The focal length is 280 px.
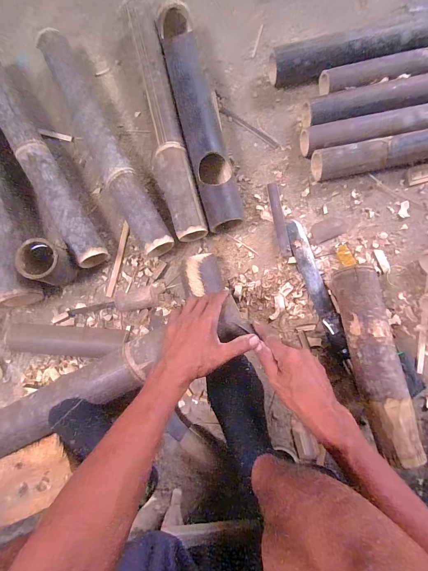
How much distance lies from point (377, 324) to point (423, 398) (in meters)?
0.213

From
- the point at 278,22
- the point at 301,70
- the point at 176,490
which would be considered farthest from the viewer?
the point at 278,22

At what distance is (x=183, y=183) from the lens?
541 mm

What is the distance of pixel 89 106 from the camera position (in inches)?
21.80

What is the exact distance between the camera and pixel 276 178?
1.993 ft

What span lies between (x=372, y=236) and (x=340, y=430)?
415 millimetres

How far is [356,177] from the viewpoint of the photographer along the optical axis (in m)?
0.589

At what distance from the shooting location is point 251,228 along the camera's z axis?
1.950ft

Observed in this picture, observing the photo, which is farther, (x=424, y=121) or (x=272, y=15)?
(x=272, y=15)

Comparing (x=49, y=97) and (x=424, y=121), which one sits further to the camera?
(x=49, y=97)

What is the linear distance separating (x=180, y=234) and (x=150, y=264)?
0.101 m

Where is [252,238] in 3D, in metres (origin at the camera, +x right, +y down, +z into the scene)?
(0.081, -0.101, 0.592)

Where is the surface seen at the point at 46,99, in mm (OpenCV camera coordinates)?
(-393, -436, 651)

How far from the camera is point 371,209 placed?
59.3 cm

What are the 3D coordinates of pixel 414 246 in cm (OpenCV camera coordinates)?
(41.9, -8.0, 57.9)

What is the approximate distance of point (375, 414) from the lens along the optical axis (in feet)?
1.466

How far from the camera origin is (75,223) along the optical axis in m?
0.543

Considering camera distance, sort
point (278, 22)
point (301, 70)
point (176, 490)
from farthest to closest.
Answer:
point (278, 22) → point (301, 70) → point (176, 490)

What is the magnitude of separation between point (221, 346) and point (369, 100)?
595mm

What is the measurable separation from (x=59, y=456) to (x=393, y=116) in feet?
2.990

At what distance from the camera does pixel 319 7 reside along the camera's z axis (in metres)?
0.658

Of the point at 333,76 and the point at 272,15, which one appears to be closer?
the point at 333,76
